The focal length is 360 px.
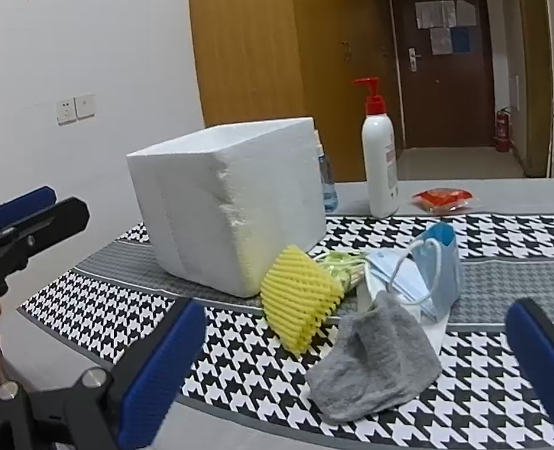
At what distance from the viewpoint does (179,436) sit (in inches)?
9.07

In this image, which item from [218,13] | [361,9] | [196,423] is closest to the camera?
[196,423]

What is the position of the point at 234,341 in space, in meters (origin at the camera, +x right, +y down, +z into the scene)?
(-0.043, 0.108, 0.327)

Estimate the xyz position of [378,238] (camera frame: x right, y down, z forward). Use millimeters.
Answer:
(131, 19, 454)

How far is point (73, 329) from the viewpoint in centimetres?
38.2

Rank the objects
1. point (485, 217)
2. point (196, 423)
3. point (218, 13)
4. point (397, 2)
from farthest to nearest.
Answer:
point (397, 2), point (218, 13), point (485, 217), point (196, 423)

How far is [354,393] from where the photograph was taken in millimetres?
222

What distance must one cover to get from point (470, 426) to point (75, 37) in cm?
153.1

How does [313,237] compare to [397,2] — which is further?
[397,2]

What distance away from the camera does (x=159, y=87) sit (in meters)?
1.528

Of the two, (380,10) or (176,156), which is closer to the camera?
(176,156)

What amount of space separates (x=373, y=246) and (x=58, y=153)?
1.189 meters

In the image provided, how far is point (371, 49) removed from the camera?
2.562 metres

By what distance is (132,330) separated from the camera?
36.7cm

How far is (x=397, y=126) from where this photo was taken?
344.9 cm

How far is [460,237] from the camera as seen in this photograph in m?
0.407

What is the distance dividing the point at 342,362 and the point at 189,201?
0.224 m

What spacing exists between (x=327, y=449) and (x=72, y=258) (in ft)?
4.226

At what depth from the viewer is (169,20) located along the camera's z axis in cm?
150.7

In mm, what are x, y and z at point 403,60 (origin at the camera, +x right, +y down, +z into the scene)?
(1310, -1775, 3432)

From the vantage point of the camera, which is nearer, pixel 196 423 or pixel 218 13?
pixel 196 423

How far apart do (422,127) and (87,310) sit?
153.19 inches

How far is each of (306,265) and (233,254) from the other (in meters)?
0.079
